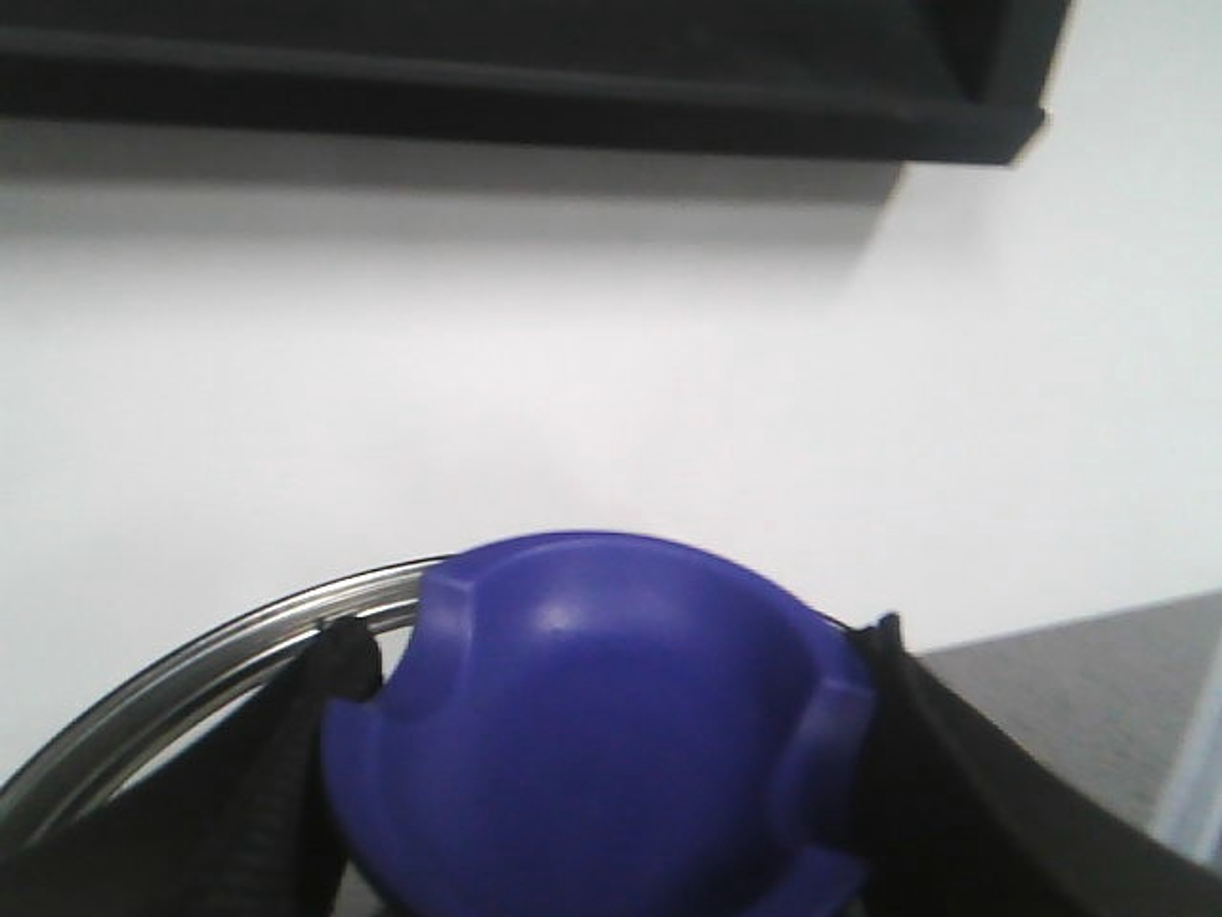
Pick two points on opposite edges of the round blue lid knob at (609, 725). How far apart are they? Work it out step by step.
Real size: about 5.7 cm
Edge pixels: (325, 725), (867, 725)
Size in the image = 867 - 325 = 542 px
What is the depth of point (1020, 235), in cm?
49.4
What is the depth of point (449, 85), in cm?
29.2
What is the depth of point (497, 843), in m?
0.10
